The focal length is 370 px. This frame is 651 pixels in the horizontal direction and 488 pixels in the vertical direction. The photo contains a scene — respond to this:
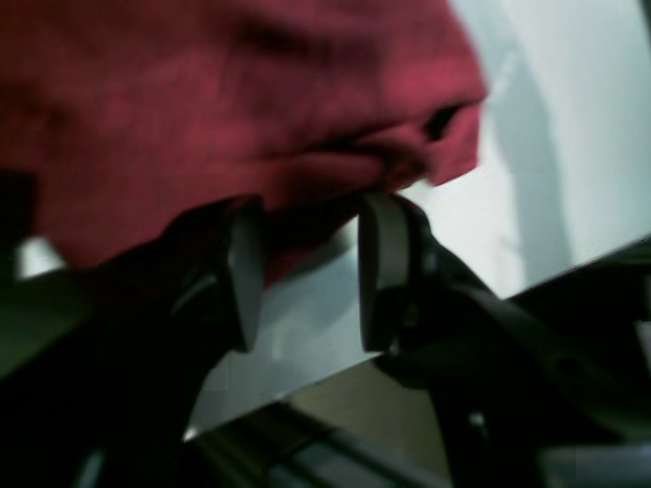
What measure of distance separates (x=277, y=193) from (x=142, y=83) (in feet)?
0.18

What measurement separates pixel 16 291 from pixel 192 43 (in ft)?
0.29

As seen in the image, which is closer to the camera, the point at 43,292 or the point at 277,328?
the point at 43,292

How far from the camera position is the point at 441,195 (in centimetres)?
18.7

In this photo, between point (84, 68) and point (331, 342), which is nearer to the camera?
point (84, 68)

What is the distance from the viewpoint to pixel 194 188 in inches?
4.85

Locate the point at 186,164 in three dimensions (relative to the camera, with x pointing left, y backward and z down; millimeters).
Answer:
(46, -122, -26)

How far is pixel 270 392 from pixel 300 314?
0.03 metres

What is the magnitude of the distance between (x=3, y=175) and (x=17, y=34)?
36 mm

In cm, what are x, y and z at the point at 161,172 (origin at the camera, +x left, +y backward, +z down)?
(5.2, -11.7, -2.3)

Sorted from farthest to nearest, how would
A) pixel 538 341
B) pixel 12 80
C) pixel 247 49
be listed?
pixel 247 49, pixel 12 80, pixel 538 341

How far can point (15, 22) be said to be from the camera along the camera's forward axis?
91 mm

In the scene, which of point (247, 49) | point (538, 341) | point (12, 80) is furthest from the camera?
point (247, 49)

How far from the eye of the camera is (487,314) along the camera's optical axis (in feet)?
0.23

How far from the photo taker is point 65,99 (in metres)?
0.10

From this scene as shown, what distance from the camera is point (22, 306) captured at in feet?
0.31

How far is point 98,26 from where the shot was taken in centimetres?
10.2

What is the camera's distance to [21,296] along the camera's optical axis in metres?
0.09

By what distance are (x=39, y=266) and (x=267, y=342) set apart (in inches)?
2.85

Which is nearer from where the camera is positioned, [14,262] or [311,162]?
[14,262]

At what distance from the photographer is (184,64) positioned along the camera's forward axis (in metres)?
0.12

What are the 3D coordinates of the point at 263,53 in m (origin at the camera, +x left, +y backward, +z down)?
(0.022, -0.133, -0.069)

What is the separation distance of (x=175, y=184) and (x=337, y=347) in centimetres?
8.7
